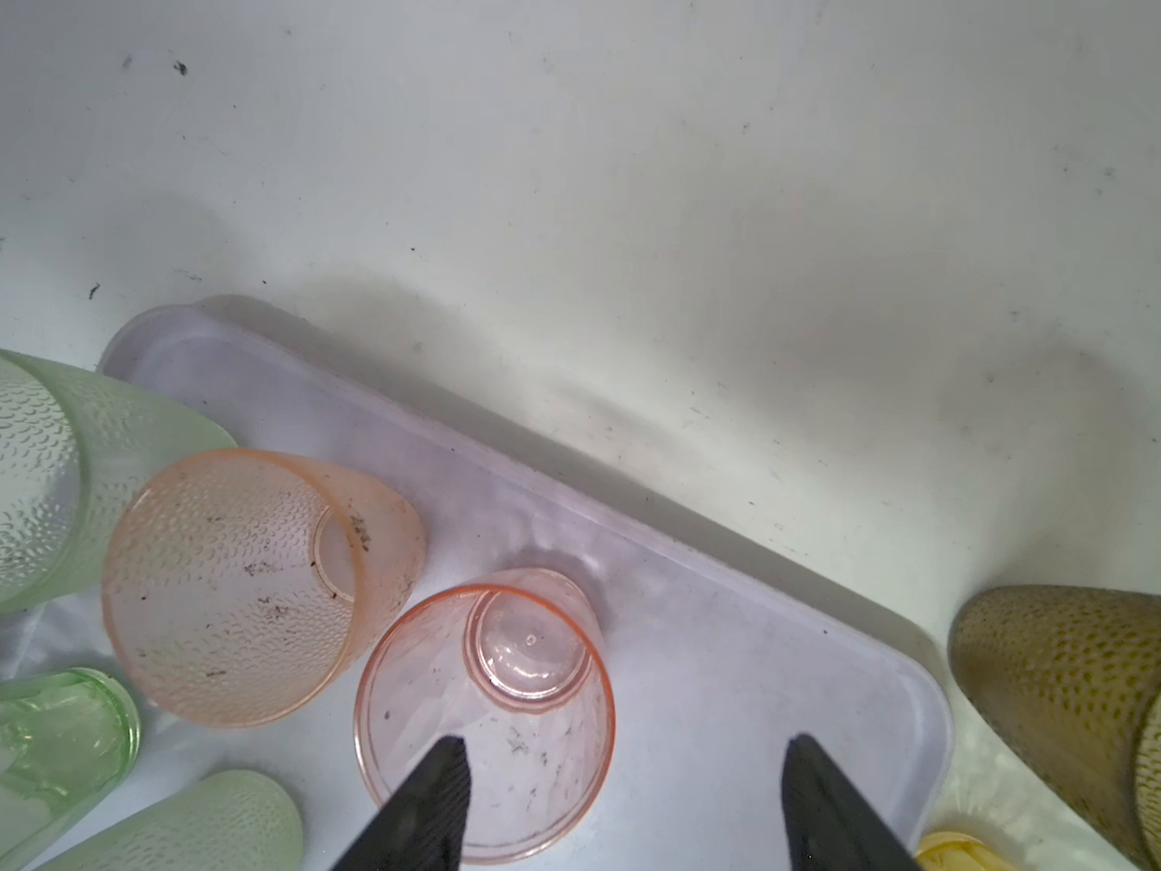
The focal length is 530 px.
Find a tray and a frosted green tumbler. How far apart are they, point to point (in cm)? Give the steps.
Tray: pixel (736, 669), depth: about 22.4 cm
Frosted green tumbler: pixel (22, 444), depth: about 14.6 cm
Gap in the image plane: about 23.2 cm
Depth gap = 22.4 - 14.6 = 7.8 cm
Straight-line distance = sqrt(gap in the image plane^2 + depth gap^2) = sqrt(23.2^2 + 7.8^2) = 24.5 cm
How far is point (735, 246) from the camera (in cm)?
22.9
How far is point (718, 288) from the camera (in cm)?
22.8
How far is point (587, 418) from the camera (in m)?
0.227
